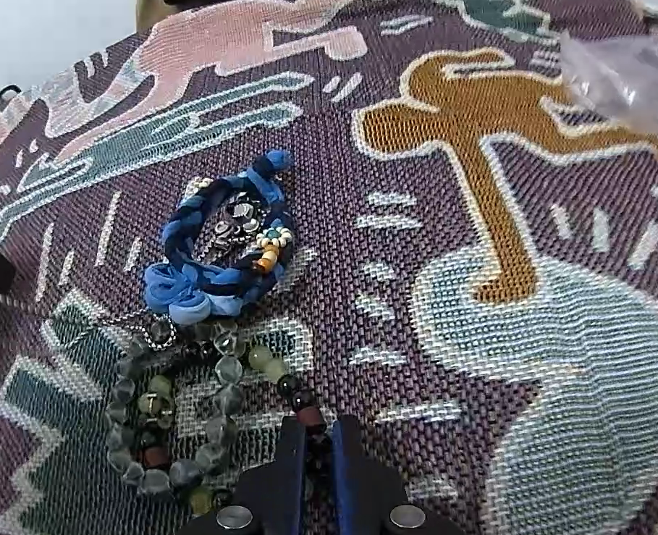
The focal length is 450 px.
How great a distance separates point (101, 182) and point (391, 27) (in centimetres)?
23.1

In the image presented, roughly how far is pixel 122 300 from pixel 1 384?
0.08 meters

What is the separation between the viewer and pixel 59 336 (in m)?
0.17

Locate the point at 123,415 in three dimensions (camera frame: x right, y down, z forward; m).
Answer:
(-0.071, 0.050, 0.136)

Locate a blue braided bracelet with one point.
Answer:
[222, 254]

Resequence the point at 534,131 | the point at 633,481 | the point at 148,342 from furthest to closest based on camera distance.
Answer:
the point at 534,131 → the point at 148,342 → the point at 633,481

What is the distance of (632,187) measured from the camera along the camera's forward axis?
0.17 metres

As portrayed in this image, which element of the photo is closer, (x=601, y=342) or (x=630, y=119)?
(x=601, y=342)

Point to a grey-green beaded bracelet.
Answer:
(179, 399)

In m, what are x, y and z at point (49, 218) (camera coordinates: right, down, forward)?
(-0.170, -0.034, 0.234)

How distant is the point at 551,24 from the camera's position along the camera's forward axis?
275mm

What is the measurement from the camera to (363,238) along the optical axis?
0.18 metres

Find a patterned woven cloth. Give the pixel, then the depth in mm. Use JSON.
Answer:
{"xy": [526, 254], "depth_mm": 159}

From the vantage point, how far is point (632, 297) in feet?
0.45

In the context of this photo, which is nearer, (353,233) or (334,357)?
(334,357)

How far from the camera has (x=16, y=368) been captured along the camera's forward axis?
0.553ft

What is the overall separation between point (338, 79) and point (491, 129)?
0.10 metres

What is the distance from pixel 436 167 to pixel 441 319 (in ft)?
0.26

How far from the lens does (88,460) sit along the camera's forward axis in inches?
5.33

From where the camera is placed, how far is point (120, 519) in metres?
0.12
